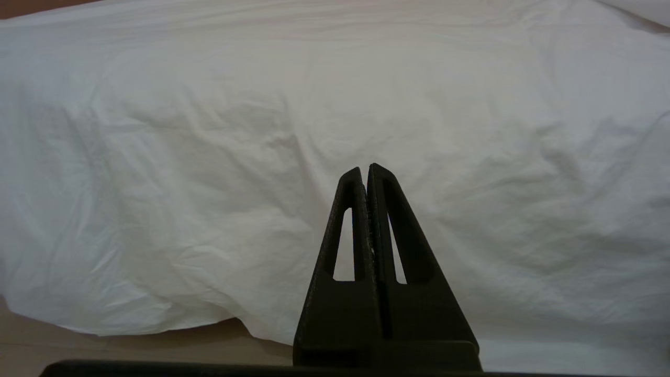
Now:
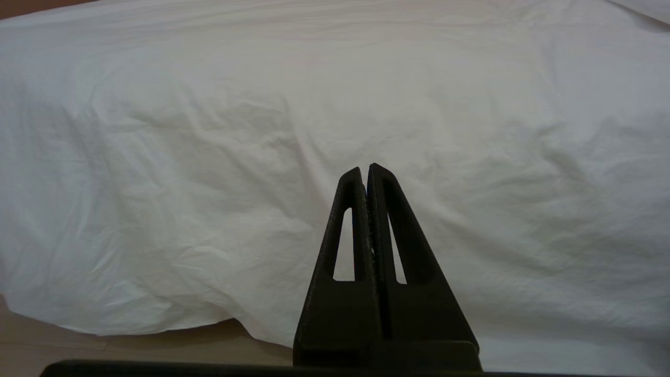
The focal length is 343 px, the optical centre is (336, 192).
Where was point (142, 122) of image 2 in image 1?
[142, 123]
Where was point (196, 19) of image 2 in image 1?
[195, 19]
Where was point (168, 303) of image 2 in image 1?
[169, 304]
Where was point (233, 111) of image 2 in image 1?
[233, 111]
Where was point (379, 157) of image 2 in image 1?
[379, 158]
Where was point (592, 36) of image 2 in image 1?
[590, 36]
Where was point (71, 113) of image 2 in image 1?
[71, 113]
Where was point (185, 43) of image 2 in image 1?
[185, 43]
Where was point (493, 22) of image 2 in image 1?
[492, 22]
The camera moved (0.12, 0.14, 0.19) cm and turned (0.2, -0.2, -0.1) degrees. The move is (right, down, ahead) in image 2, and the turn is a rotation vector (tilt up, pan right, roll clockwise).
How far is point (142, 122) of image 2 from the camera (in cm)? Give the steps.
Same point in image 1: (142, 123)
Lens distortion: small
Without the rotation = (142, 123) rotated by (-0.2, 0.2, 0.1) degrees = (144, 124)
Shift in x = 144 - 142 = 2 px, too small to triangulate
Depth ≈ 45.1 cm
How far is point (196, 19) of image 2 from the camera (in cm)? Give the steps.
Same point in image 1: (195, 19)
Lens distortion: small
Without the rotation = (195, 19) rotated by (-0.2, 0.2, 0.1) degrees = (197, 21)
Shift in y = 21 - 19 = 2 px, too small to triangulate
Depth ≈ 63.4 cm
